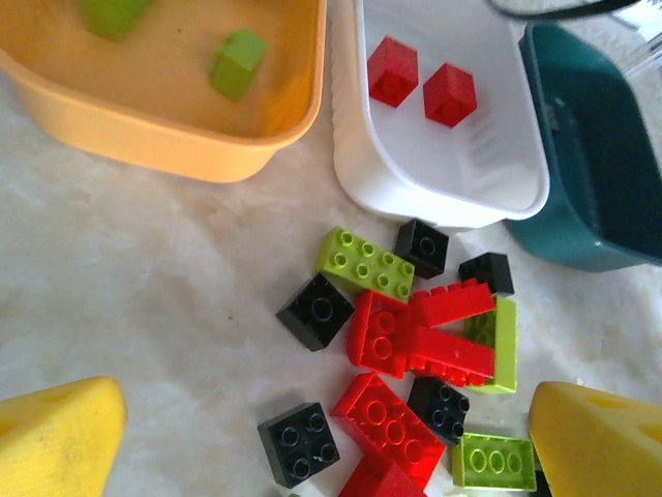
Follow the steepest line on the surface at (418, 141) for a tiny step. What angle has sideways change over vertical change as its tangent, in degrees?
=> 89°
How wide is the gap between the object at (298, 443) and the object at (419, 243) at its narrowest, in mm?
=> 113 mm
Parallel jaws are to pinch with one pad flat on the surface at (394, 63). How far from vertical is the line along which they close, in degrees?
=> 4°
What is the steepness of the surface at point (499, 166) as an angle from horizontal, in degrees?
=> 85°
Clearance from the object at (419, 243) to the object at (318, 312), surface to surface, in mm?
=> 59 mm
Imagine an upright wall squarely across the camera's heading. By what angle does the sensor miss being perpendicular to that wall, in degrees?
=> 34°
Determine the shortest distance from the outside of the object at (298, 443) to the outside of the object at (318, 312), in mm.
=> 28 mm
